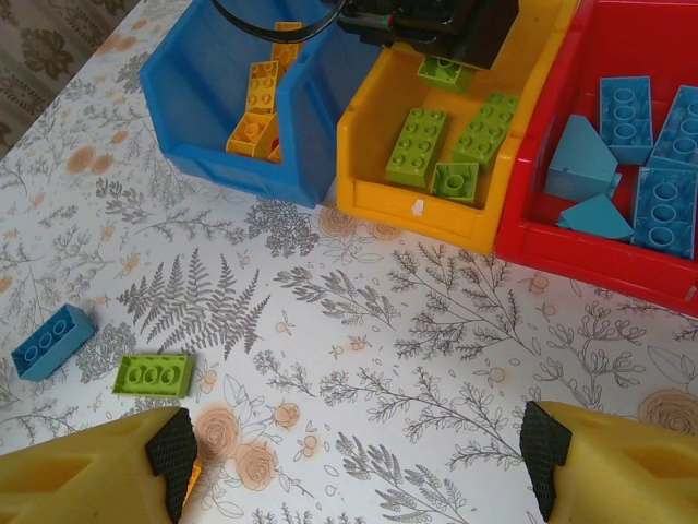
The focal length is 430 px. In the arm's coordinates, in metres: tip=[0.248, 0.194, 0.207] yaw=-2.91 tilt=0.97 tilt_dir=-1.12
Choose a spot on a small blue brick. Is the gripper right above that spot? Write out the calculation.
Small blue brick: at (41, 354)
Going straight down, the gripper lands at: (449, 465)
Gap right in the picture ≈ -0.337 m
Gap up in the picture ≈ 0.095 m
Picture right, in the arm's axes = (cos(yaw), sin(yaw)) = (cos(-2.91), sin(-2.91)) = (-0.973, -0.230)
Picture up, in the arm's axes = (-sin(yaw), cos(yaw)) = (0.230, -0.973)
Move = gap right * picture right + gap up * picture up = -0.337 * (-0.973, -0.230) + 0.095 * (0.230, -0.973) = (0.350, -0.015) m
Target = tip + move = (0.248, 0.194) + (0.350, -0.015) = (0.598, 0.179) m
Length of the move = sqrt(0.350^2 + (-0.015)^2) = 0.350 m
Lined up (within 0.02 m)? 0.350 >= 0.02, so no
